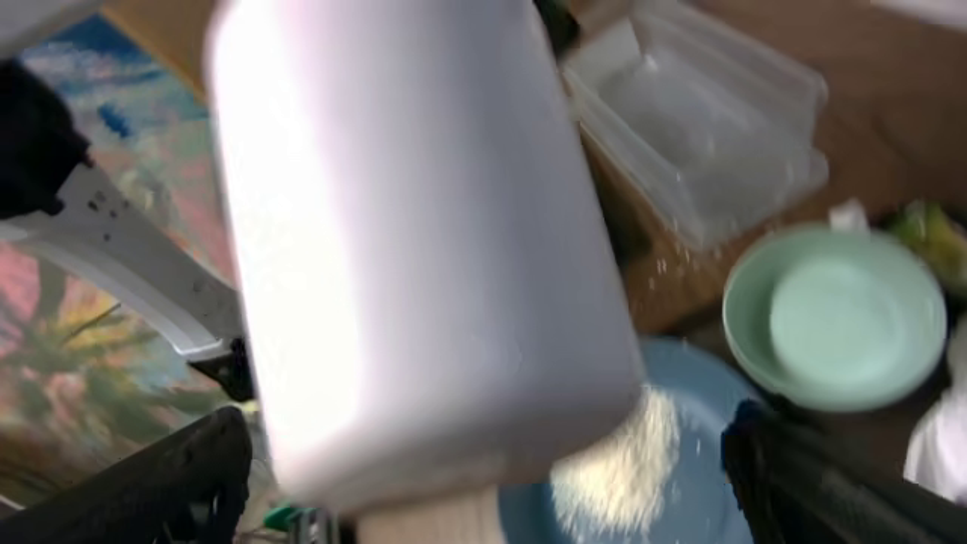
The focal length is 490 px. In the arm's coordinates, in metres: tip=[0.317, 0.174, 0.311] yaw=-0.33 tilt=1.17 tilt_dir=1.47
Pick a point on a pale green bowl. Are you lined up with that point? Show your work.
Pale green bowl: pixel (834, 312)
Going straight down, the gripper lands at: (478, 449)
Gap right in the image ≈ 0.133 m
Gap up in the image ≈ 0.169 m
Image right, in the arm's axes = (cos(yaw), sin(yaw)) = (cos(-0.33), sin(-0.33)) = (0.946, -0.324)
Image up, in the arm's axes = (-sin(yaw), cos(yaw)) = (0.324, 0.946)
Move = gap right × image right + gap up × image up = 0.133 × (0.946, -0.324) + 0.169 × (0.324, 0.946) = (0.181, 0.117) m
Goal = tip + move = (0.317, 0.174) + (0.181, 0.117) = (0.498, 0.291) m
Distance to move = √(0.181² + 0.117²) = 0.216 m
Lined up (within 0.02 m)? 0.216 ≥ 0.02, so no
